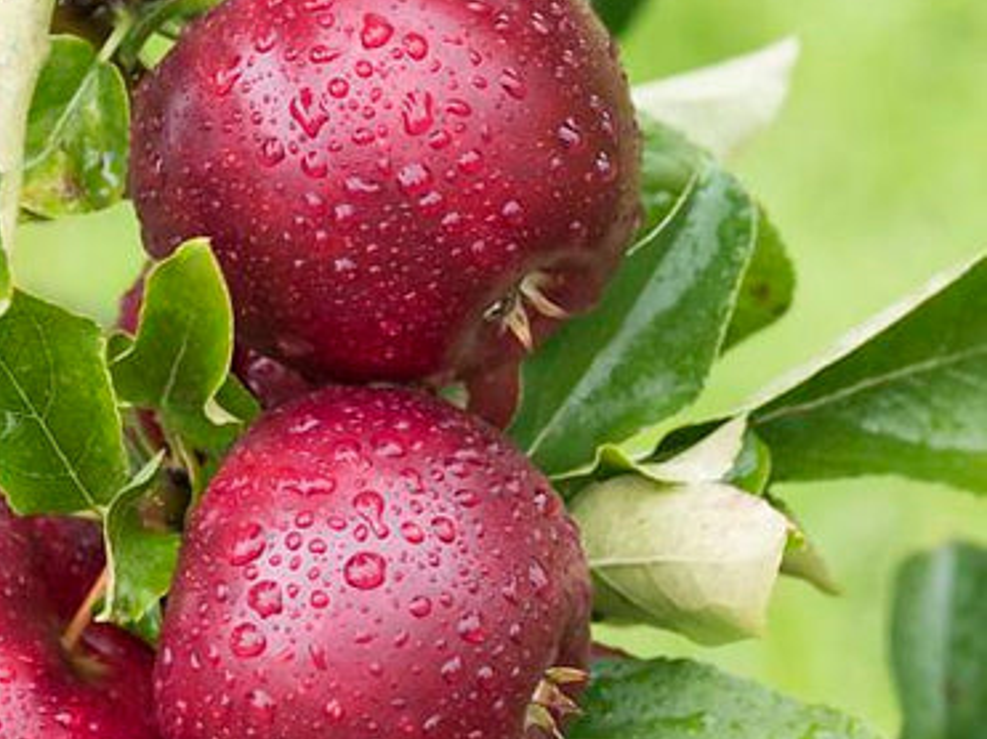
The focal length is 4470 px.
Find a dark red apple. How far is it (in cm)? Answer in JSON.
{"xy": [392, 150], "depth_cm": 66.4}
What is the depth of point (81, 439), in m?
0.69
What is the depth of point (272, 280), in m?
0.68
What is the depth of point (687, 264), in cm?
74.9
